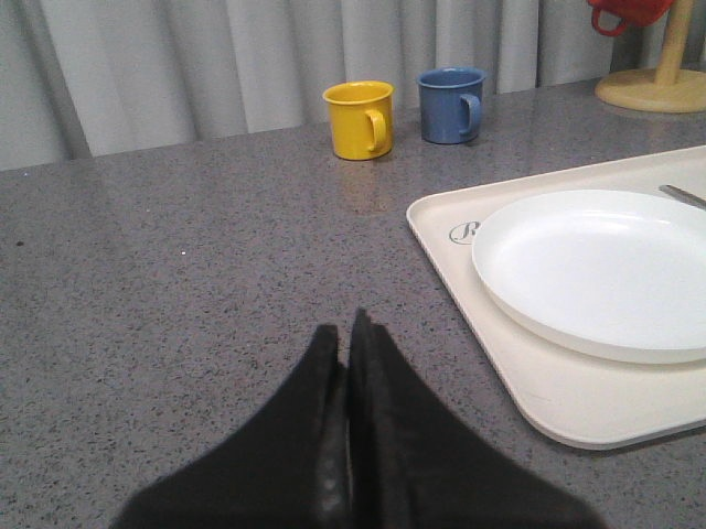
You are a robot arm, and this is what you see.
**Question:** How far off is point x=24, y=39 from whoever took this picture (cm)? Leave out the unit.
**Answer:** 62.2

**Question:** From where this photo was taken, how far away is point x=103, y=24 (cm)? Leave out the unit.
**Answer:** 61.9

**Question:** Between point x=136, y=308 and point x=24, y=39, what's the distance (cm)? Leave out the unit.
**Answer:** 41.7

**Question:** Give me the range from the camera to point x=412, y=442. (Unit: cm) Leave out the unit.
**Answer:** 7.2

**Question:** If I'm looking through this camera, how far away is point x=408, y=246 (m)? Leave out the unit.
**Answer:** 0.439

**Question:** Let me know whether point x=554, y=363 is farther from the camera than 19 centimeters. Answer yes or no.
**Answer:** yes

